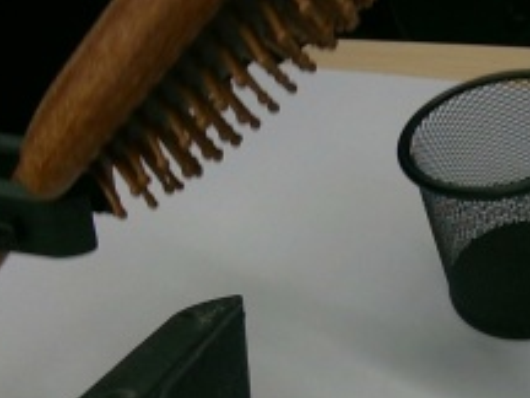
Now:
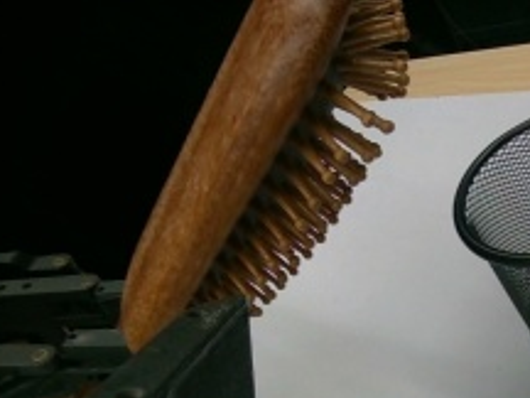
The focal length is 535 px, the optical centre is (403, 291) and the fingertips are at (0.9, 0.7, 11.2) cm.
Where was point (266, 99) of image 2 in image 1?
out of view
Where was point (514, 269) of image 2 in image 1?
[445, 198]
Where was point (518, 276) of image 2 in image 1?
[452, 208]
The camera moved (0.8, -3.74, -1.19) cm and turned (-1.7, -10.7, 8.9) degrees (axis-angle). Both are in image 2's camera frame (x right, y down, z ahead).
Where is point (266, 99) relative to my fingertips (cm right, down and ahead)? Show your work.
Same point in image 1: out of view, so can't triangulate
Depth ≈ 14.2 cm
Right of the camera = (x − centre x) × depth / focal length = (266 − 403) × 14.2 / 535 = -3.6 cm
Down from the camera = (y − centre y) × depth / focal length = (99 − 291) × 14.2 / 535 = -5.1 cm
Offset = (right, down, depth) − fingertips = (-3.6, -5.1, 14.2) − (0.9, 0.7, 11.2) = (-4.5, -5.8, 3.0) cm
Is that point where the fingertips would close? no
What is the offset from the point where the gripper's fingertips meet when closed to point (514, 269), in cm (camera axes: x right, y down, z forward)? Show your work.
Same point in image 1: (445, 198)
Lens distortion: small
With the camera's turn undone = (445, 198) rotated by (1.7, 10.7, -8.9) degrees = (531, 165)
Shift in y = 165 − 269 = -104 px
Pixels from centre = 165 − 291 = -126 px
Depth = (focal length × move down − pixels from centre × move ahead) / shift = (535 × (-3.74) − (-126) × (-1.19)) / (-104) = (-2000.9 − 149.94) / (-104) = -2150.84 / (-104) = 20.7 cm
Right of the camera = (x − centre x) × depth / focal length = (514 − 403) × 20.7 / 535 = 4.3 cm
Down from the camera = (y − centre y) × depth / focal length = (269 − 291) × 20.7 / 535 = -0.9 cm
Offset = (right, down, depth) − fingertips = (4.3, -0.9, 20.7) − (0.9, 0.7, 11.2) = (3.4, -1.6, 9.5) cm
Is that point where the fingertips would close? no
